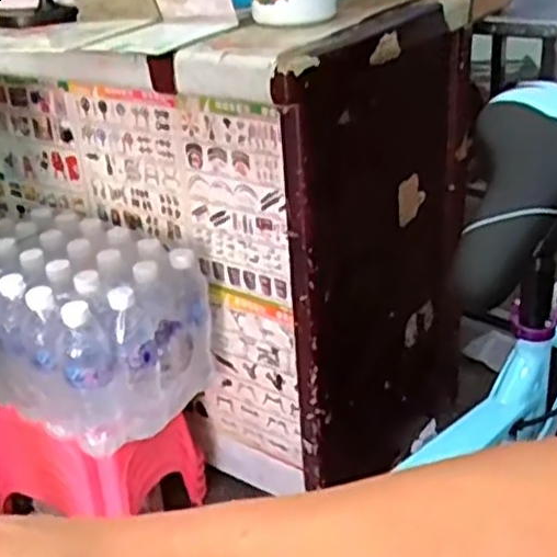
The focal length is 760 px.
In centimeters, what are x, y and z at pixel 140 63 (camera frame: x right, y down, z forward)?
(-14.5, -22.7, 79.9)

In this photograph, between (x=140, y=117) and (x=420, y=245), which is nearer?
(x=140, y=117)

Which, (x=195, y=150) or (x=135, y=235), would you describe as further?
(x=135, y=235)

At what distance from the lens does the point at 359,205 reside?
40.97 inches

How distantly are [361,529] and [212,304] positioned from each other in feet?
2.797

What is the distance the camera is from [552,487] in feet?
0.888

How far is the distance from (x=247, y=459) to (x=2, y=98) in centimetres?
69.4

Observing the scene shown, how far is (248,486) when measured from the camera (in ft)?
4.272

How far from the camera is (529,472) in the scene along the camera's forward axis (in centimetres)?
27.8

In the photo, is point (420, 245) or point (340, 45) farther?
point (420, 245)

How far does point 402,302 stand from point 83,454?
1.702 feet

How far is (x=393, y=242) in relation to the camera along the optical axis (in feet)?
3.718

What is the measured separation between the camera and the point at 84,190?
1174 millimetres

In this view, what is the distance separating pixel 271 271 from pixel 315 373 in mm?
146

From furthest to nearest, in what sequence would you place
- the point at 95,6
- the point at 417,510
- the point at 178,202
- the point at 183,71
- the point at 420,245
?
the point at 420,245 > the point at 178,202 > the point at 95,6 > the point at 183,71 > the point at 417,510

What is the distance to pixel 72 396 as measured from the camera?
0.956 meters

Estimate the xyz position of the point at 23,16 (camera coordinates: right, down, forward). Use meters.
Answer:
(-0.338, -0.347, 1.001)

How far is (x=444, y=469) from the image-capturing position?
290mm

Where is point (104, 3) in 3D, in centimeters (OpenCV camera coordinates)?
(-21.5, -34.0, 93.4)

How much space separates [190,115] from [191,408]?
0.516m

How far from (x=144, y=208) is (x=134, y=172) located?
0.184ft

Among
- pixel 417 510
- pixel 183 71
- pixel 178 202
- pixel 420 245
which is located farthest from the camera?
pixel 420 245

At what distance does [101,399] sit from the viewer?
949 mm
